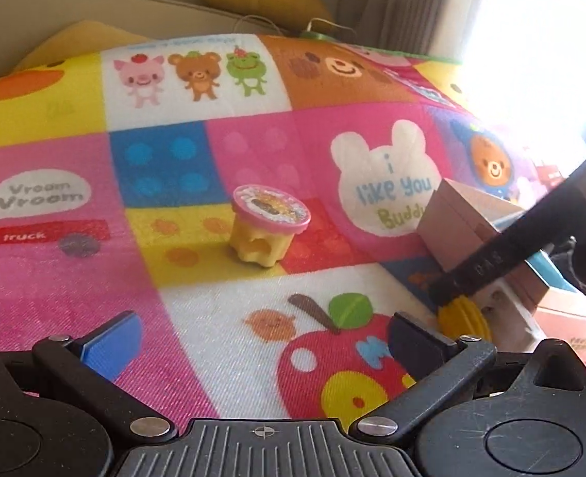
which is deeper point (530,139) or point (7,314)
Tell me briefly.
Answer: That would be point (530,139).
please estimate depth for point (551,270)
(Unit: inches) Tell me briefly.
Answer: Around 10.9 in.
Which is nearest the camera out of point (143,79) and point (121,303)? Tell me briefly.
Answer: Point (121,303) is closest.
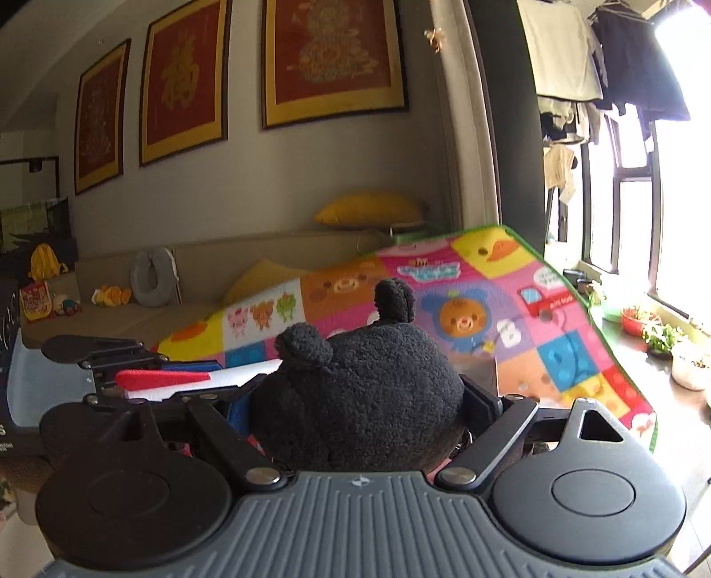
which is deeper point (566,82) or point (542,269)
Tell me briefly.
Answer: That would be point (566,82).
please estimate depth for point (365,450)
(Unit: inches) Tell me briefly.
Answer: Around 3.7 in.
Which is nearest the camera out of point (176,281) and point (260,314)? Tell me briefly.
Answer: Point (260,314) is closest.
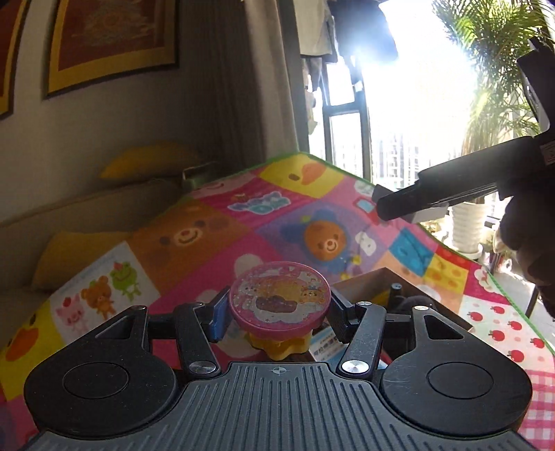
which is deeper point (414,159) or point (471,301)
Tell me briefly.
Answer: That would be point (414,159).
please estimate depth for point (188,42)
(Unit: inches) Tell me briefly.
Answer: Around 38.2 in.
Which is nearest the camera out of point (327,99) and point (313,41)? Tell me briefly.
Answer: Point (313,41) is closest.
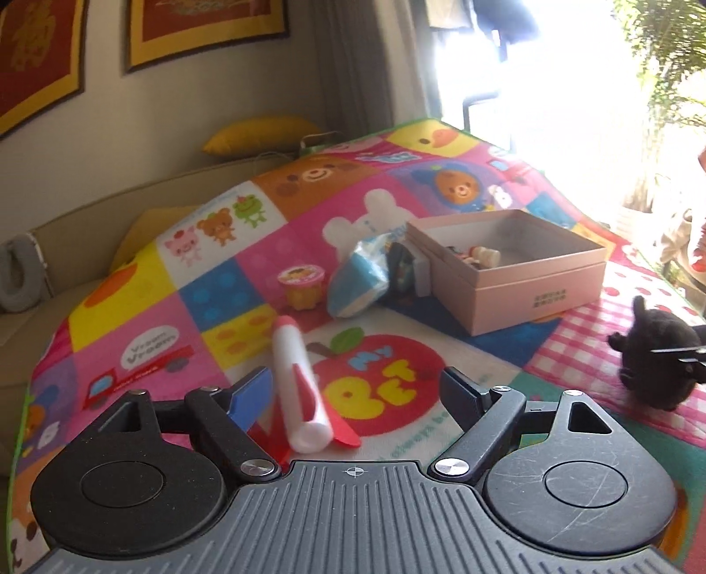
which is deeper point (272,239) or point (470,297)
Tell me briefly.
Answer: That would be point (272,239).
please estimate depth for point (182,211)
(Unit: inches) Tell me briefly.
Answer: Around 33.0 in.
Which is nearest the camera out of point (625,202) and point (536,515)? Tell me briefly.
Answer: Point (536,515) is closest.
